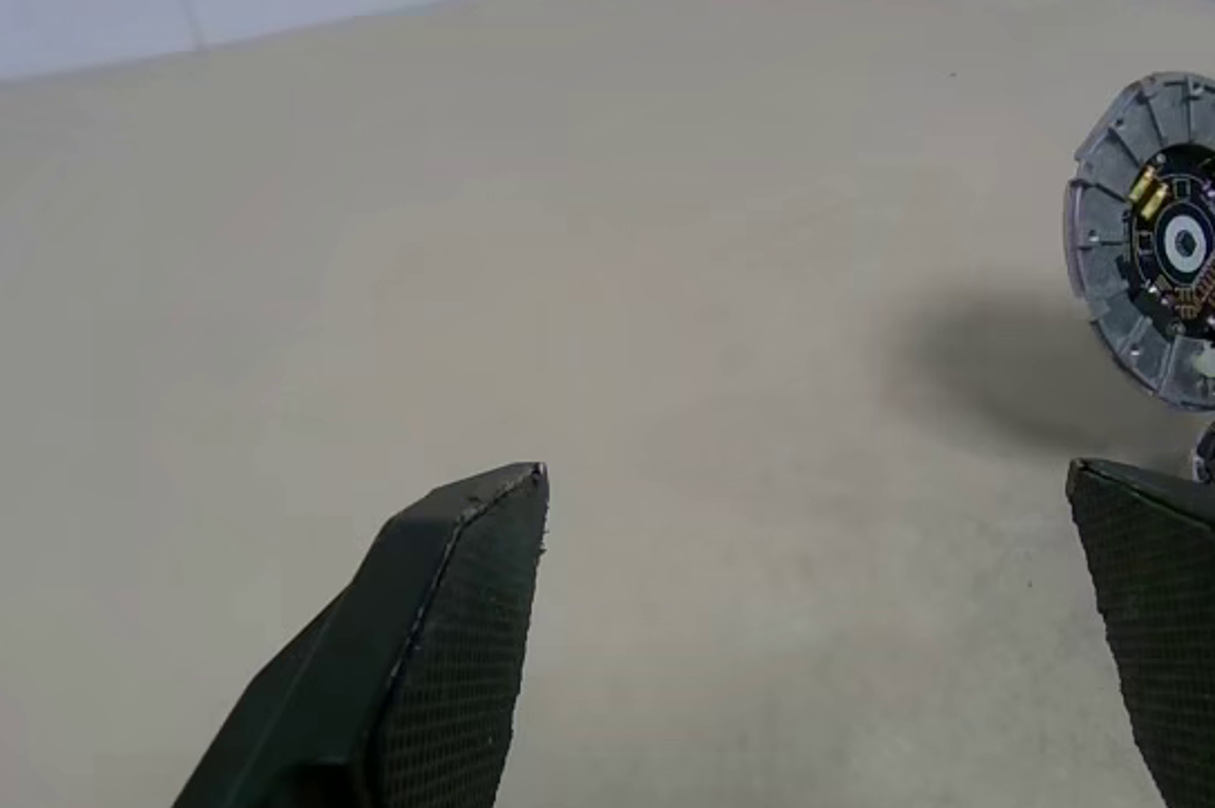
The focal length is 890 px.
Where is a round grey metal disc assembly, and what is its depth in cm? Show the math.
Position in the image: (1189, 246)
Opposite edges: (1167, 399), (1208, 80)
Size in the image = √((1208 − 1167)² + (399 − 80)²) = 322 px
Actual size ≈ 8.5 cm
Distance from the camera = focal length × actual size / size in the image = 890 × 8.5 / 322 = 23.5 cm
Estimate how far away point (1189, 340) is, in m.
0.228
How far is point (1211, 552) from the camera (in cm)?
7.5
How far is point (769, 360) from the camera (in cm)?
28.9
